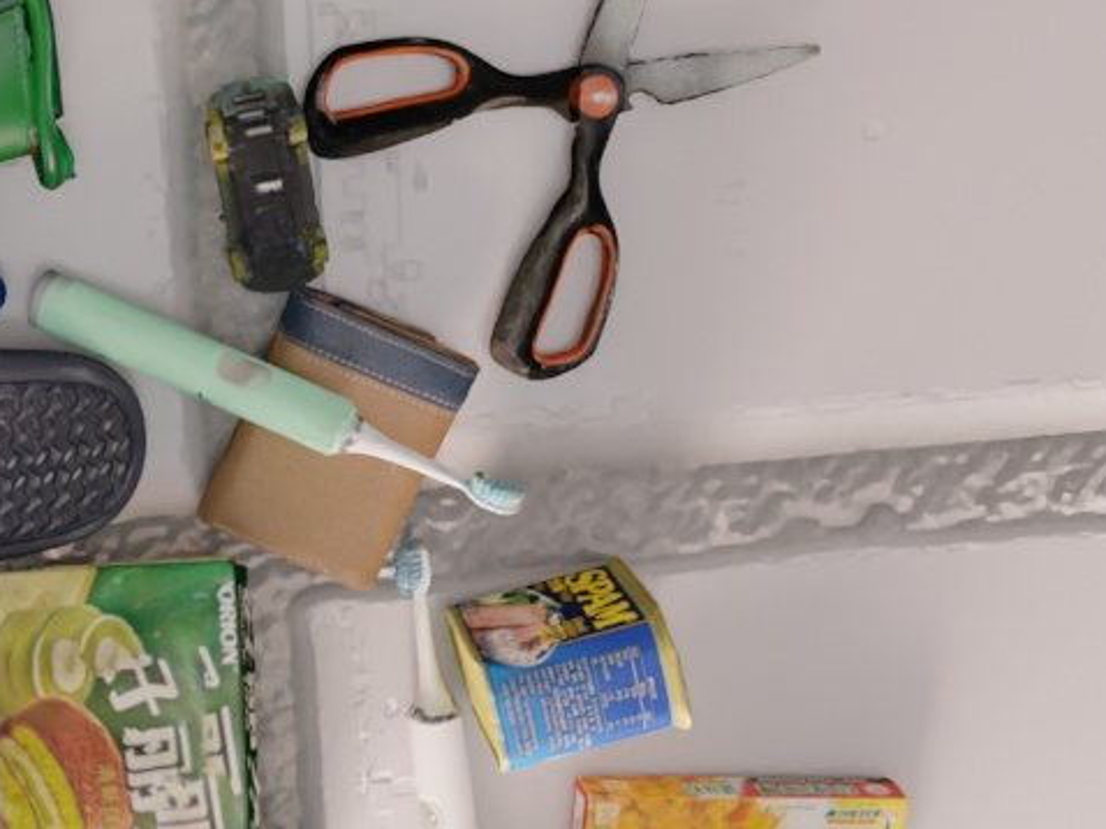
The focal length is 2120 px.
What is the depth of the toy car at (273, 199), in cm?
89.7
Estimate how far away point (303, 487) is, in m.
0.913
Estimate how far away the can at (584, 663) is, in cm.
92.8
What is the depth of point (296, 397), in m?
0.882
